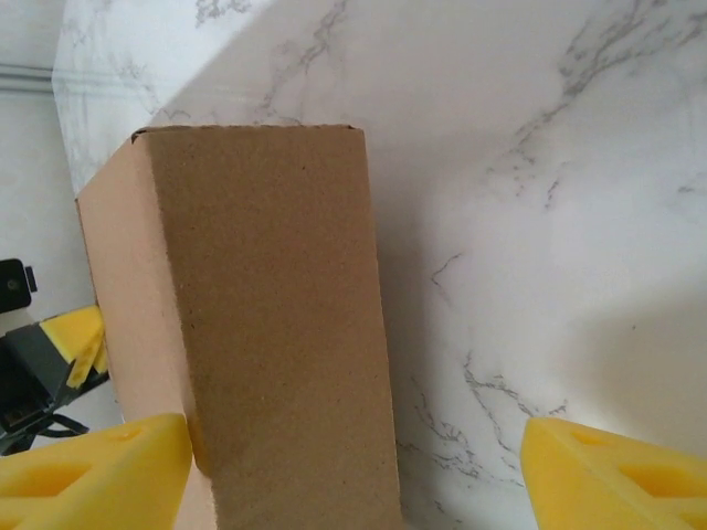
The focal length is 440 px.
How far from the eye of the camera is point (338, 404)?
0.108m

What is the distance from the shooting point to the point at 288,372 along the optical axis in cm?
9.8

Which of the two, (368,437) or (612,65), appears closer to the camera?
(612,65)

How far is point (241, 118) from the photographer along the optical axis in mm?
203

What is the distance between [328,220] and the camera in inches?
3.93

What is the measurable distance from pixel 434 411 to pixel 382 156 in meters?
0.082

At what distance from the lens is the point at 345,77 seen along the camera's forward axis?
0.143 m

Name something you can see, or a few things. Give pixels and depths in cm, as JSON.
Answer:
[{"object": "worktop", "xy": [531, 221], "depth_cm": 10.2}, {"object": "paper box", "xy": [276, 331], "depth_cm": 9.5}]

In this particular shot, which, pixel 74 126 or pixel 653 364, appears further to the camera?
pixel 74 126

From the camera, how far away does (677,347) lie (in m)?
0.084

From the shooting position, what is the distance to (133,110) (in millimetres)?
339

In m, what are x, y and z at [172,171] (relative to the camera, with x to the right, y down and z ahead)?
(-0.033, -0.018, 0.080)

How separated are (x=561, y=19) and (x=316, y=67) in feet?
0.287

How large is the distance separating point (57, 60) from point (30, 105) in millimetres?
161

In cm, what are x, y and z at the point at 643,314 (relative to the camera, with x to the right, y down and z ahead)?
(5.9, 0.9, 8.7)

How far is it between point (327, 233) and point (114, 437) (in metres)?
0.058

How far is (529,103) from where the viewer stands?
0.097 m

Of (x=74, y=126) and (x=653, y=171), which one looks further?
(x=74, y=126)
